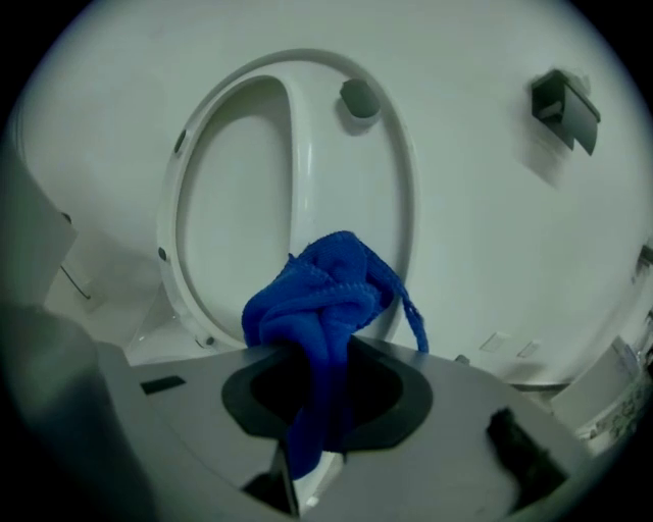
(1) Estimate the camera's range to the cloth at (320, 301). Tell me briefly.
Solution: The cloth at (320, 301) appears at a camera distance of 9.2cm.
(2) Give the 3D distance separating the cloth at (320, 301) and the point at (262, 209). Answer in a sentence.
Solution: The cloth at (320, 301) and the point at (262, 209) sit about 11.2cm from each other.
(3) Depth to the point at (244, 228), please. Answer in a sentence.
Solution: By my estimate, the point at (244, 228) is 15.5cm from the camera.
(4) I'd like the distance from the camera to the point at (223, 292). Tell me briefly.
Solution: The point at (223, 292) is at a depth of 18.4cm.
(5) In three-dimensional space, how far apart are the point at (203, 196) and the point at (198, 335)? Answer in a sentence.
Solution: Measured point to point, the point at (203, 196) and the point at (198, 335) are 22.6cm apart.
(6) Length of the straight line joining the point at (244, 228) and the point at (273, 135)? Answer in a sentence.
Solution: The distance from the point at (244, 228) to the point at (273, 135) is 10.3cm.
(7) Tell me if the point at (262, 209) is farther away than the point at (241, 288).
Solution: No.
